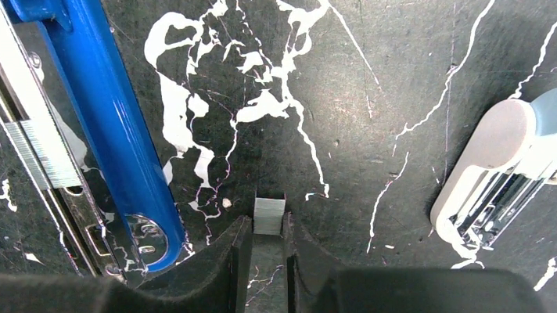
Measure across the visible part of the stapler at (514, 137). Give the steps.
Real span ≈ 3.5 cm
Opposite edges: (491, 108), (550, 184)
Apparent span = √((550 − 491)² + (184 − 108)²) = 96 px
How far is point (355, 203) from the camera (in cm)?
14.8
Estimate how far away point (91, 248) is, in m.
0.113
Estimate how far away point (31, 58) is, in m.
0.087
